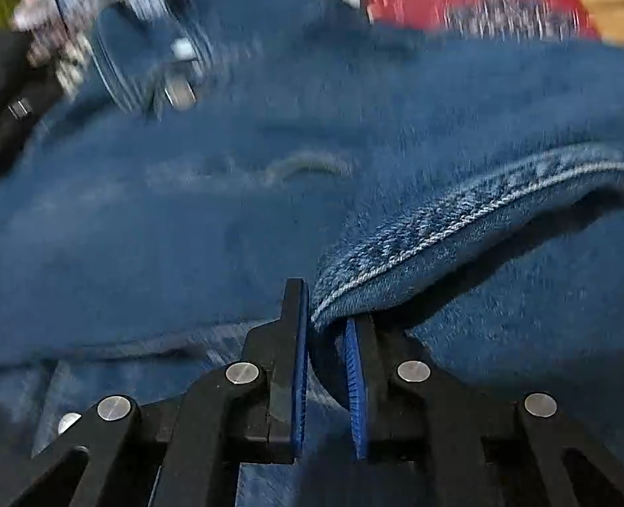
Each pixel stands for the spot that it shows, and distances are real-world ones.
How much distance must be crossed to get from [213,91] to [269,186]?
0.09 meters

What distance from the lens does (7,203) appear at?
285mm

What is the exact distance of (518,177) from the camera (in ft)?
0.32

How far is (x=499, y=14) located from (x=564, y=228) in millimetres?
190

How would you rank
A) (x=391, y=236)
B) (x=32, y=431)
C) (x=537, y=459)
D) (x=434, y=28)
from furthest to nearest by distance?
(x=434, y=28) → (x=32, y=431) → (x=391, y=236) → (x=537, y=459)

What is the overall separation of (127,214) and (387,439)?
0.572 ft

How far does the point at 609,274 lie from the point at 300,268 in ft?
0.38

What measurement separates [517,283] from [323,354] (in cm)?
5.8

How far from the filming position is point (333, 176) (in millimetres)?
185

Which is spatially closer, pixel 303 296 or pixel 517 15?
pixel 303 296

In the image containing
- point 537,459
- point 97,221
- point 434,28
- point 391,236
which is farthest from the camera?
point 434,28

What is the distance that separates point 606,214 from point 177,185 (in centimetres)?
18.8

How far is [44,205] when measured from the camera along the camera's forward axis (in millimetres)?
236

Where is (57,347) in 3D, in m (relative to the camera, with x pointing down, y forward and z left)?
(0.048, 0.162, 0.117)

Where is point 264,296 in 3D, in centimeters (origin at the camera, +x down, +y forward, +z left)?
(1.7, 16.2, 1.9)

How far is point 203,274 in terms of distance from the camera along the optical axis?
17.2 cm

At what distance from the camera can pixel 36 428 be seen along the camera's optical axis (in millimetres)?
143

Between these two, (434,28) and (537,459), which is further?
(434,28)

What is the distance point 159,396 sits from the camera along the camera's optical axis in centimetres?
14.6

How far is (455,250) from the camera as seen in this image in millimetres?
100

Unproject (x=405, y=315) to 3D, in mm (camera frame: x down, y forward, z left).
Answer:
(17, 110, -25)

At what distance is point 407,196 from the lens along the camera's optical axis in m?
0.12

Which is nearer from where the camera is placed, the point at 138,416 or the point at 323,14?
the point at 138,416
